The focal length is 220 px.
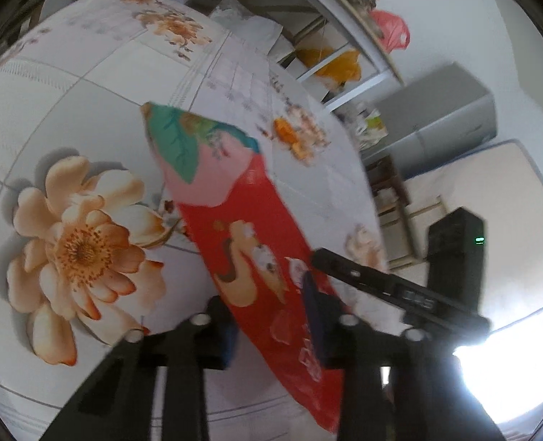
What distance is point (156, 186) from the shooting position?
0.391 ft

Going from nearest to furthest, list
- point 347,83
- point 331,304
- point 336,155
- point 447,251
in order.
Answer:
point 331,304 < point 447,251 < point 336,155 < point 347,83

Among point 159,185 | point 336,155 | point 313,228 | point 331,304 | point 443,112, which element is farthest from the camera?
point 443,112

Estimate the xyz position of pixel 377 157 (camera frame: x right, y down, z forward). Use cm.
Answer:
(87.7, -52.6, 164.4)

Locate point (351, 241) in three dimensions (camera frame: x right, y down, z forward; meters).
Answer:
(0.107, 0.028, 0.283)

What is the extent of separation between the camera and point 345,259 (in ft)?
0.583

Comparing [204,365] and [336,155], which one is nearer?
[204,365]

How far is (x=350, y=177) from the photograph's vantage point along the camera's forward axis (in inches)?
14.80

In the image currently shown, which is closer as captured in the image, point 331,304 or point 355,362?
point 355,362

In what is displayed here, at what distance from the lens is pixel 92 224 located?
0.084 m

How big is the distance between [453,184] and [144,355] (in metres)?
2.042

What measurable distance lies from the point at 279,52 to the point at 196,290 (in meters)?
1.286

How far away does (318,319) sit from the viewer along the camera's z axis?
0.282ft

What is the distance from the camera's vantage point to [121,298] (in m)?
0.083

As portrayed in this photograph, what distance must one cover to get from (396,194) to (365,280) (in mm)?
1483

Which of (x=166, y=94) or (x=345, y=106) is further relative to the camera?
(x=345, y=106)

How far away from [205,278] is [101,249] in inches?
2.43

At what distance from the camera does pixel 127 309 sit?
83 millimetres

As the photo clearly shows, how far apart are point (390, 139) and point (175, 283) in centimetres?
191.7

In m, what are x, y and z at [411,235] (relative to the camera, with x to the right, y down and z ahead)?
(0.827, 0.083, 1.121)

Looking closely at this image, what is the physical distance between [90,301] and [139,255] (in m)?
0.037

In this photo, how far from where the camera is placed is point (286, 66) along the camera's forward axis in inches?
48.64

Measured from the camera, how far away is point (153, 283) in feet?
0.322
